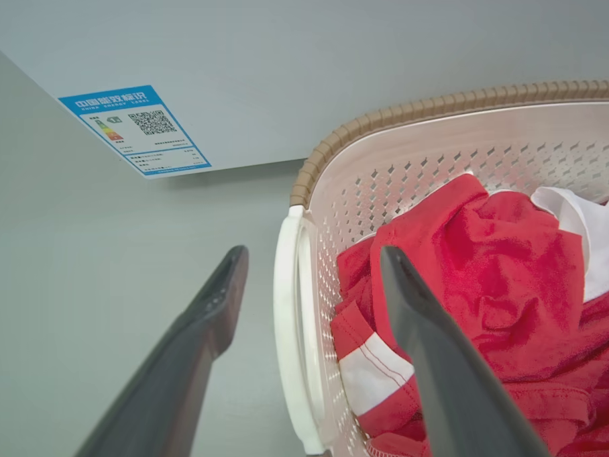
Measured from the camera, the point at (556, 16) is 17.5 centimetres away.
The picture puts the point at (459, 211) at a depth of 22.8 centimetres.
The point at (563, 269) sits 19.8 centimetres from the camera.
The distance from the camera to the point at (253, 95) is 24.1 centimetres.
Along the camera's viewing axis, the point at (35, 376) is 33.2 centimetres out.
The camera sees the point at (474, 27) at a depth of 18.5 centimetres.
